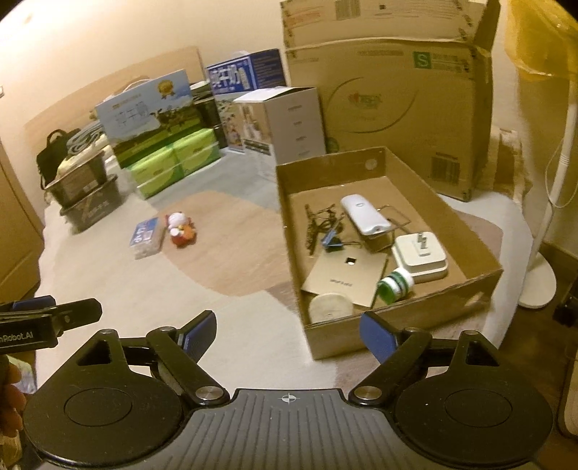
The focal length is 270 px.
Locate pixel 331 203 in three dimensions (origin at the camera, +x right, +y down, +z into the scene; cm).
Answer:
(7.4, -8.0, 45.4)

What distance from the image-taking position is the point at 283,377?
247mm

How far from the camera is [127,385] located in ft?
0.174

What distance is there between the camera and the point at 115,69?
1192mm

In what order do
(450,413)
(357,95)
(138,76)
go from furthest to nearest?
(138,76) → (357,95) → (450,413)

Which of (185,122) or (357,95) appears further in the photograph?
(185,122)

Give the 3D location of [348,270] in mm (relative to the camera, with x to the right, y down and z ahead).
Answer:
(74, 25, 324)

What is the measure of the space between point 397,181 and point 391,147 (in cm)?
6.6

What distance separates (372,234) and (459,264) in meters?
0.124

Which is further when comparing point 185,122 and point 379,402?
point 185,122

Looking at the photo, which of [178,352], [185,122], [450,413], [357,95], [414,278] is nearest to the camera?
[450,413]

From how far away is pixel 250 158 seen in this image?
580mm

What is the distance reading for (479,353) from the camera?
6.8 centimetres

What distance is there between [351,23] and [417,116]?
20.2 centimetres

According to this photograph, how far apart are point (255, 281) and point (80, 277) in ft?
1.302

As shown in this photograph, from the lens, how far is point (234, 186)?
22.85 inches

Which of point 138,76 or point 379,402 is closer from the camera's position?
point 379,402

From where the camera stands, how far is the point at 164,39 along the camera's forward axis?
1.314m

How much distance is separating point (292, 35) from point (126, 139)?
19.25 inches

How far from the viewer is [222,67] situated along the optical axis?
565 millimetres

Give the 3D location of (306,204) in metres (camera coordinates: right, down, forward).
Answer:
(0.033, -0.080, 0.464)

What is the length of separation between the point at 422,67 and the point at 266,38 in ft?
4.079

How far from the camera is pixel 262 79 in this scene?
0.525m
